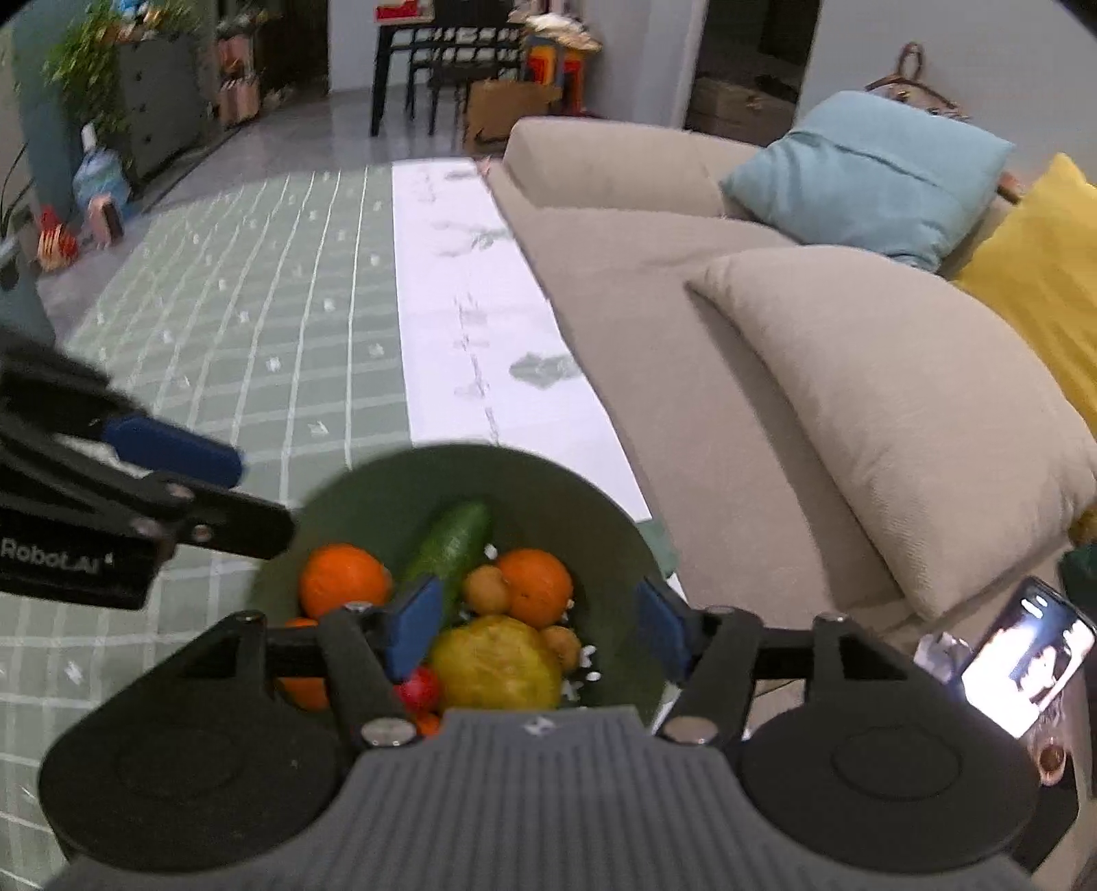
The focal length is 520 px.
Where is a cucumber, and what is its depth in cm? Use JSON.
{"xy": [454, 543], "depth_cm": 26.2}
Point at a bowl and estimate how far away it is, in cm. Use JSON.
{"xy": [382, 506], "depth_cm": 27.3}
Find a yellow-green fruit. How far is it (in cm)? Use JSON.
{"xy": [489, 663], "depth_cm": 21.6}
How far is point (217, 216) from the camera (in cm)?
66.4
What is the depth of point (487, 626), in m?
0.232
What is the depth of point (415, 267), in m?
0.552
